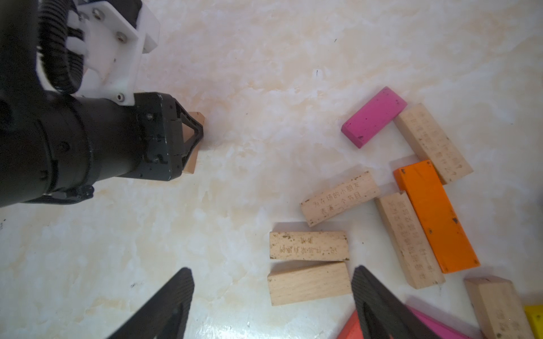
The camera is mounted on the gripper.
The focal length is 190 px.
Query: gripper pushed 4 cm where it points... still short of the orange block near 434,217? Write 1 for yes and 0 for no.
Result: 1
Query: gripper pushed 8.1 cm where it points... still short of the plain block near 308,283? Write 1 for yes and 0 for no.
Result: 0
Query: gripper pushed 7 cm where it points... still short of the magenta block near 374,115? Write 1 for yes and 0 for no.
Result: 1
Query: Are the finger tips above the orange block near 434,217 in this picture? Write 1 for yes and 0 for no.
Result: 0.
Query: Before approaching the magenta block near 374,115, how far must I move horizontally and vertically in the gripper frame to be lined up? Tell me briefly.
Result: Shift 10.8 cm to the right and 4.6 cm up.
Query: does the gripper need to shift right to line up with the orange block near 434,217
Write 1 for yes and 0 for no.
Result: 1
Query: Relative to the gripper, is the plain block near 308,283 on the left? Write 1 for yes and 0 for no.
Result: 0
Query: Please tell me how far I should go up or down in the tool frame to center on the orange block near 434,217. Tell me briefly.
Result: Go 2.2 cm down.
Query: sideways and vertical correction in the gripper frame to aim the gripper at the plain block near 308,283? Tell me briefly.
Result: Move 3.6 cm to the right and 8.0 cm down.
